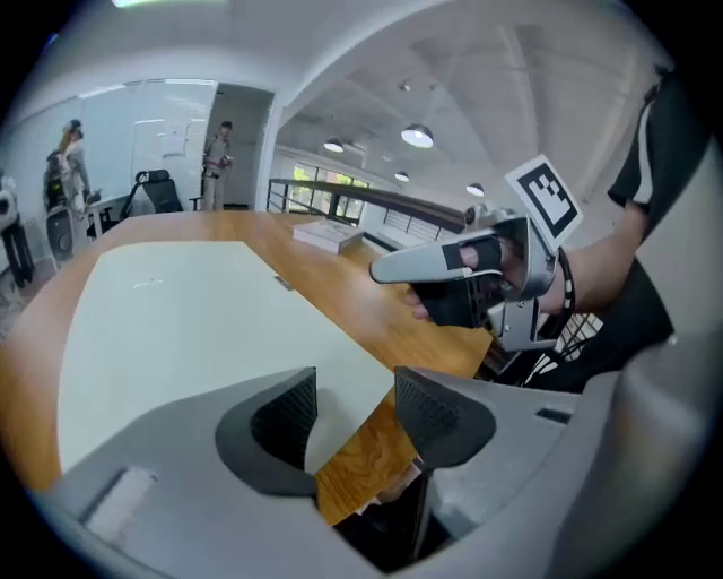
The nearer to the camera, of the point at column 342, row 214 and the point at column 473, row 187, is the point at column 473, row 187.
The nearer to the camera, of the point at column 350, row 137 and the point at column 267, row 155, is the point at column 267, row 155.
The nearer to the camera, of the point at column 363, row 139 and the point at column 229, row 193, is the point at column 229, row 193.
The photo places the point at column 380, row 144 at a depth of 4.52m.
